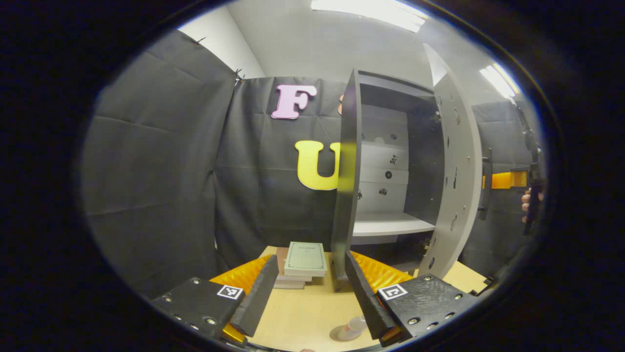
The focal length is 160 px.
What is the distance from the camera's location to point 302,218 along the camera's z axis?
891 millimetres

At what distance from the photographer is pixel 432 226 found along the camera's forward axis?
1.489ft

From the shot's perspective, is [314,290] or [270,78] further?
[270,78]

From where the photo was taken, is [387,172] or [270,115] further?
[270,115]

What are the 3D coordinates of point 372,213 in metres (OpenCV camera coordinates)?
(0.288, 0.192, 0.684)

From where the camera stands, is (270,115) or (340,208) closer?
(340,208)

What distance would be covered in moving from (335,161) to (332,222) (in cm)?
42.1

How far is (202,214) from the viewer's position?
2.274ft

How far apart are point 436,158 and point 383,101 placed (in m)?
0.396

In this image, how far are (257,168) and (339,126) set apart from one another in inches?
23.45

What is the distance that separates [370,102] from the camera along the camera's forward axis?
68.6 cm

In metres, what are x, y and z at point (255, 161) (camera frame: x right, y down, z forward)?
(-0.336, -0.116, 0.887)

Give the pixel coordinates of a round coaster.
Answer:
[338, 335]

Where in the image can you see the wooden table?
[302,313]

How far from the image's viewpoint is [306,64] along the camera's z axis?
179.8 cm

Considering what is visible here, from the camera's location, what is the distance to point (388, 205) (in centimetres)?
73.2

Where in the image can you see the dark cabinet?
(347, 161)

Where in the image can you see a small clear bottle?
[355, 326]

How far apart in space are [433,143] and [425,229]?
0.399 m

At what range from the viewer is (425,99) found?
0.452 metres

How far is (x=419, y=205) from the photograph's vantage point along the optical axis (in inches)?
23.32
